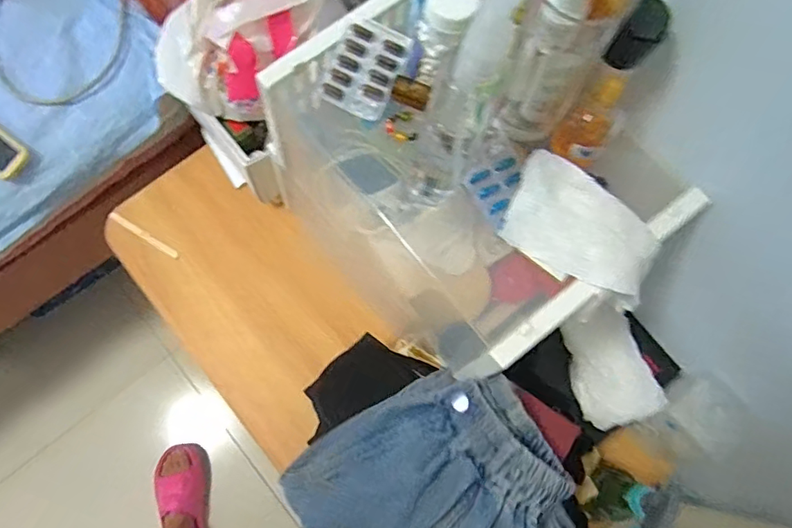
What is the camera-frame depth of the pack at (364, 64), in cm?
47.7
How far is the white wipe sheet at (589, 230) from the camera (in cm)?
42.8
